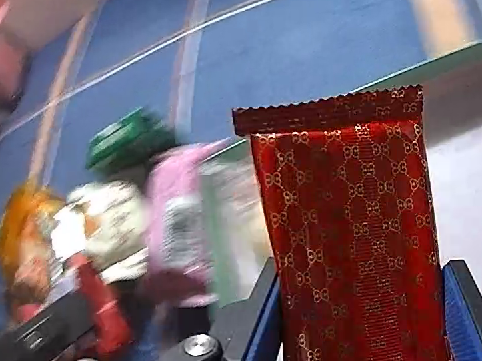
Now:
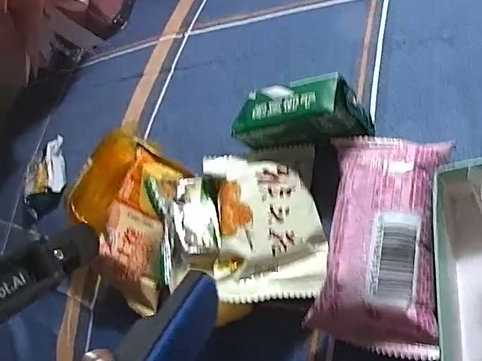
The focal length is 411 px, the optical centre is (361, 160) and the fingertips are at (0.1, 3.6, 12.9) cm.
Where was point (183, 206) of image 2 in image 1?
[57, 229]
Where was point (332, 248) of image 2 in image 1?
[146, 233]
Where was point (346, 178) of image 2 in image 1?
[155, 181]
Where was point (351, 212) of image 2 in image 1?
[156, 204]
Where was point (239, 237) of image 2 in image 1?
[92, 240]
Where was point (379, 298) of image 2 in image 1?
[172, 263]
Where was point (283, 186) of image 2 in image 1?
[124, 198]
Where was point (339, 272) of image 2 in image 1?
[151, 250]
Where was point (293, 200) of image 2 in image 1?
[131, 206]
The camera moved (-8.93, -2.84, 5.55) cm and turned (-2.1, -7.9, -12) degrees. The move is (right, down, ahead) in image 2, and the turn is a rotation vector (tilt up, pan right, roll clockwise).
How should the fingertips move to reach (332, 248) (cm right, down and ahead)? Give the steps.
Same point in image 1: (146, 233)
Lens distortion: too large to triangulate
Depth by eye ~ 18.1 cm
Right of the camera = (x - centre x) * depth / focal length = (332 - 361) * 18.1 / 411 = -1.3 cm
Down from the camera = (y - centre y) * depth / focal length = (248 - 160) * 18.1 / 411 = 3.9 cm
From the fingertips = (right, down, depth) - fingertips = (-1.3, 3.9, 18.1) - (0.1, 3.6, 12.9) = (-1.4, 0.3, 5.2) cm
Would the fingertips close on that exact spot? no
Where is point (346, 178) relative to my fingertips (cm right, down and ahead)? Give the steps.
Same point in image 1: (155, 181)
Lens distortion: too large to triangulate
Depth by eye ~ 19.9 cm
Right of the camera = (x - centre x) * depth / focal length = (346 - 361) * 19.9 / 411 = -0.7 cm
Down from the camera = (y - centre y) * depth / focal length = (178 - 160) * 19.9 / 411 = 0.9 cm
From the fingertips = (right, down, depth) - fingertips = (-0.7, 0.9, 19.9) - (0.1, 3.6, 12.9) = (-0.8, -2.7, 7.0) cm
Would the fingertips close on that exact spot? no
